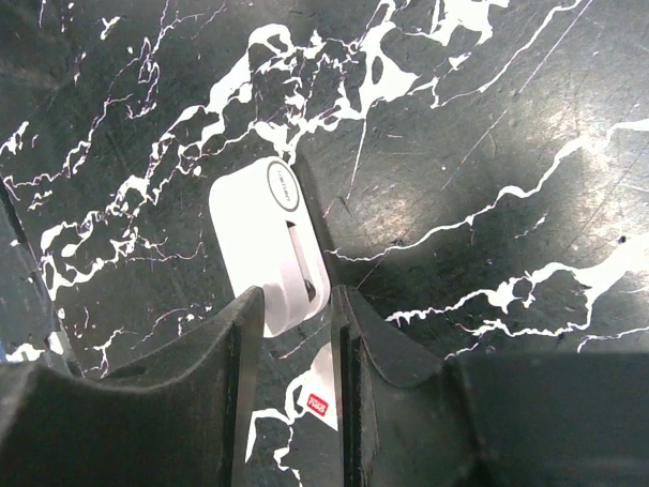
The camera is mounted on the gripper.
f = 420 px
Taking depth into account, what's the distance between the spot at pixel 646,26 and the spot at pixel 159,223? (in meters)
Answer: roughly 0.206 m
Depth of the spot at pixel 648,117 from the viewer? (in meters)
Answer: roughly 0.124 m
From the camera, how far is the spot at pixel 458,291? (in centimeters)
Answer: roughly 15.4 cm
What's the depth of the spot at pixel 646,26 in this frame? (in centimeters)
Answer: roughly 12.2 cm
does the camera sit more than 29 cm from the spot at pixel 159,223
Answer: nope
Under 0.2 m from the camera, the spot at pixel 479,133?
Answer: yep
